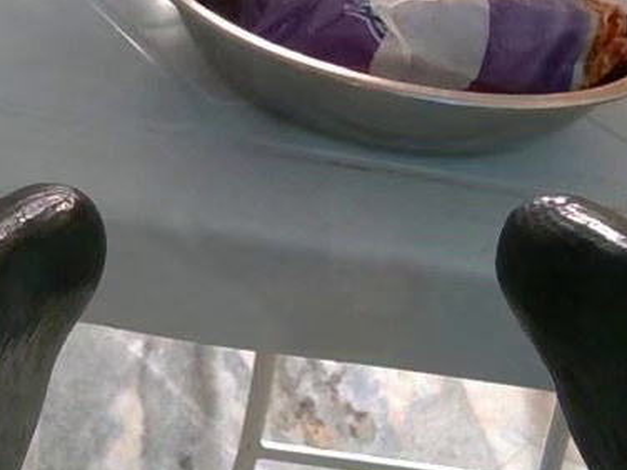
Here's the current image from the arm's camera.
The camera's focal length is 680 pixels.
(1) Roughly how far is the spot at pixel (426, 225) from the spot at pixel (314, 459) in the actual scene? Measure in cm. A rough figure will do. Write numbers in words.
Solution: Sixty-eight centimetres
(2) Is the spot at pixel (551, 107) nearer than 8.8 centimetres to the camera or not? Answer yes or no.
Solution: No
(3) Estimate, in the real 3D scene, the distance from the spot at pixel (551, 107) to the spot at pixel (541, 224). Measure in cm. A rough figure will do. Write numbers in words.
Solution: Eight centimetres
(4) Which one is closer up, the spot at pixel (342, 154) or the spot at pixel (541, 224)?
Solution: The spot at pixel (541, 224)
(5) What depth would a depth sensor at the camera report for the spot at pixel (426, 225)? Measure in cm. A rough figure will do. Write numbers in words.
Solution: Seventeen centimetres
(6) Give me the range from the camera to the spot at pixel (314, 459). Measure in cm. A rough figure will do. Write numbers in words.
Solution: Eighty centimetres
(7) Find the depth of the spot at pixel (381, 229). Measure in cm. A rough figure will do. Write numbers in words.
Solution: Sixteen centimetres
